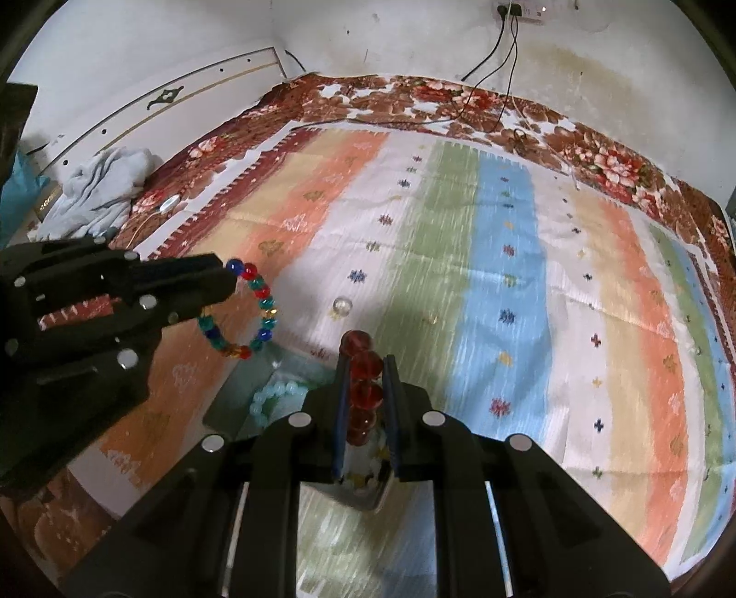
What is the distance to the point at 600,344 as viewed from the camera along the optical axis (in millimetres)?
276

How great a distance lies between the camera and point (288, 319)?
31.0 cm

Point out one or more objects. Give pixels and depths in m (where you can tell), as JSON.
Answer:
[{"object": "multicoloured bead bracelet", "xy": [249, 313]}, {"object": "pale green bracelet", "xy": [276, 398]}, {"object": "glassy tray", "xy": [230, 410], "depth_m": 0.204}, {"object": "clear ring", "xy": [343, 305]}]

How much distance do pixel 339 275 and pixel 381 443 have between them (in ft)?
0.68

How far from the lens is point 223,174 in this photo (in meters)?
0.53

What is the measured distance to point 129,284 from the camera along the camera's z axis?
3.30 inches

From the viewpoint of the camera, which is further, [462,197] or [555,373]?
[462,197]

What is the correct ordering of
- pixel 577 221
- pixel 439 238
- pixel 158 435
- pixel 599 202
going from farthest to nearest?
pixel 599 202, pixel 577 221, pixel 439 238, pixel 158 435

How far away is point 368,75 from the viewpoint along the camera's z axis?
86.3cm

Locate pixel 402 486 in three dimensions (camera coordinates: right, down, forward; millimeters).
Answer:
(29, 162, 203)

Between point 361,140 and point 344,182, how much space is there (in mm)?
203

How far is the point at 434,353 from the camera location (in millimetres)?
283

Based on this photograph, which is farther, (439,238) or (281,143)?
(281,143)

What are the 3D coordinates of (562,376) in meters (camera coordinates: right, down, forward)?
(0.219, 0.089, 0.255)

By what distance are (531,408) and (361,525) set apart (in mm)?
195

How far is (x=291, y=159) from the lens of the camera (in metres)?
0.55

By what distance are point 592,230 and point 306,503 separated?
24.70 inches

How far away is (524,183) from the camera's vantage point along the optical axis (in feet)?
1.64
